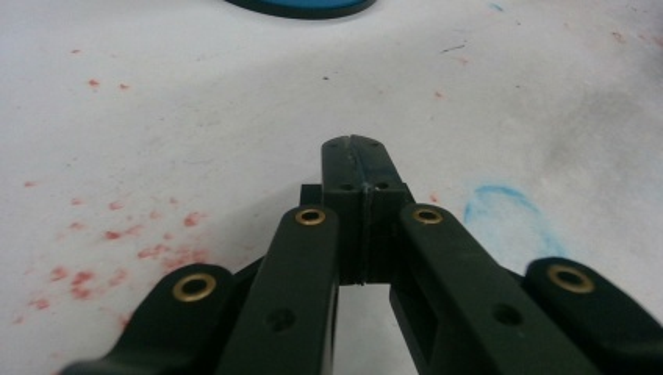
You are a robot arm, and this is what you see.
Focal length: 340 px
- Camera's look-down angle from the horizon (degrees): 55
